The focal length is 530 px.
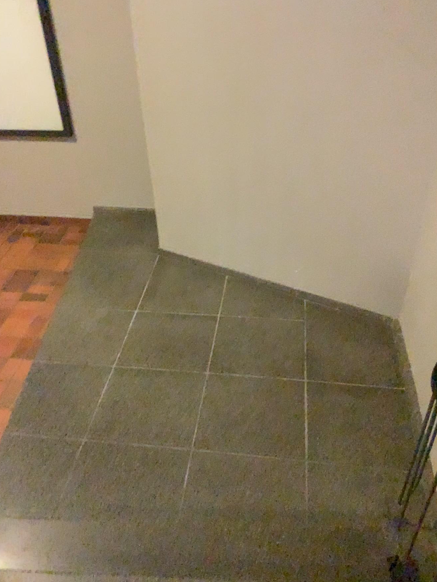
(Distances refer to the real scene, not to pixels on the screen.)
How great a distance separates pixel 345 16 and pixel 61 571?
278 centimetres

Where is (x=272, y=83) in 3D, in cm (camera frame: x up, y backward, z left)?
(117, -299, -31)

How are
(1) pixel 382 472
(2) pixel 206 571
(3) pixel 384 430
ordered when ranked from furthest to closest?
(3) pixel 384 430, (1) pixel 382 472, (2) pixel 206 571

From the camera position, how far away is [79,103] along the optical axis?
424 cm

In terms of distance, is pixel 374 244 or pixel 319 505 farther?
pixel 374 244

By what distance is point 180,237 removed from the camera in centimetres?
400

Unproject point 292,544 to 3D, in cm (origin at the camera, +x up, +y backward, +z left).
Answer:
(-103, -214, -30)

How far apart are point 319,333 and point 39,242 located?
2.69 m

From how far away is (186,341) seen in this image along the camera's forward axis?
3.38 metres

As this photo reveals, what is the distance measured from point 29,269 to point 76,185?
2.91 ft

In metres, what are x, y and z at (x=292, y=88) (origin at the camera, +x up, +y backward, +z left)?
(1.13, -2.94, -0.41)

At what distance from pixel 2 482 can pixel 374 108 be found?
2.68m

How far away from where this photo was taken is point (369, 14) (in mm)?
2553

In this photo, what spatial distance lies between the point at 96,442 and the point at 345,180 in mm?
2012

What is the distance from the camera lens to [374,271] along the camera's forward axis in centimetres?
331

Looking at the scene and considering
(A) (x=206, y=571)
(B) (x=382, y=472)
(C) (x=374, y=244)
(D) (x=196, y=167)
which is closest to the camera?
(A) (x=206, y=571)

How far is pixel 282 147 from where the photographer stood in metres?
3.17

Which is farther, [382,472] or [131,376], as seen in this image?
[131,376]

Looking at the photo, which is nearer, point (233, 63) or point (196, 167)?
point (233, 63)

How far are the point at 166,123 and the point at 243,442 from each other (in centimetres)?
210

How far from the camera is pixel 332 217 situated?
3.25m

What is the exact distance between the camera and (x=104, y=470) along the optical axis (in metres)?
2.63

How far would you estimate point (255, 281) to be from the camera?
12.6 ft
